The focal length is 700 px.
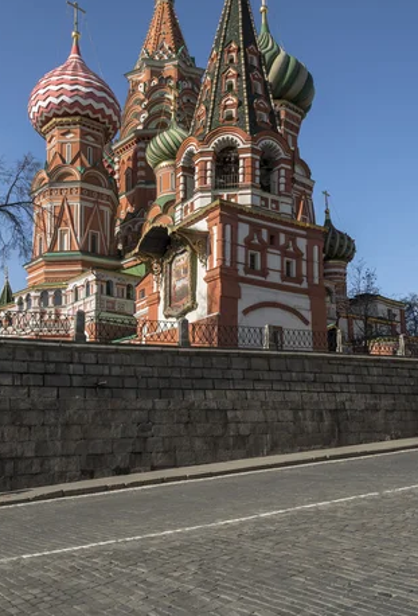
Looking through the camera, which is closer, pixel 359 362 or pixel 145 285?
pixel 359 362

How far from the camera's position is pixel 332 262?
4519 cm

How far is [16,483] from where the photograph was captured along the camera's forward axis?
12743 mm

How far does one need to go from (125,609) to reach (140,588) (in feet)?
1.62

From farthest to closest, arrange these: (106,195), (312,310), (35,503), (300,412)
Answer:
(106,195) → (312,310) → (300,412) → (35,503)

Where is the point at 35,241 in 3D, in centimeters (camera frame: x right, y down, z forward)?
(-1111, -428, 4464)

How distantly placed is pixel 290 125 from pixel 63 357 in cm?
2957

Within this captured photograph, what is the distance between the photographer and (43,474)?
13053mm

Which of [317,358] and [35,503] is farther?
[317,358]

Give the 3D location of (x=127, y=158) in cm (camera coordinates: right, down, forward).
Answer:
(-587, -1075, 4956)

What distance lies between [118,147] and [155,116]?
3.79 metres

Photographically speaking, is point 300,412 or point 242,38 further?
point 242,38

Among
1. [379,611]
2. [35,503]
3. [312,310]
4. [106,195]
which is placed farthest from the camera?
[106,195]

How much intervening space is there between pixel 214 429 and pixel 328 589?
10.2m

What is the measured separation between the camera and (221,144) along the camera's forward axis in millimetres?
29290

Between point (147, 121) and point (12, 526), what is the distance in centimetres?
4236

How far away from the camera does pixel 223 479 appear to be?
12967 mm

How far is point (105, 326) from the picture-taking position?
119 feet

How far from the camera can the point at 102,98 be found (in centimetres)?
4515

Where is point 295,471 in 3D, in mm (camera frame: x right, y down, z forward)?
(1648, 3120, 13402)

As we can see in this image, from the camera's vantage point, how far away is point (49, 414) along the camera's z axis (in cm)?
1335

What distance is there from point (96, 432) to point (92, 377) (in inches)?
42.7

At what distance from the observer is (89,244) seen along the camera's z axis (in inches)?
1694
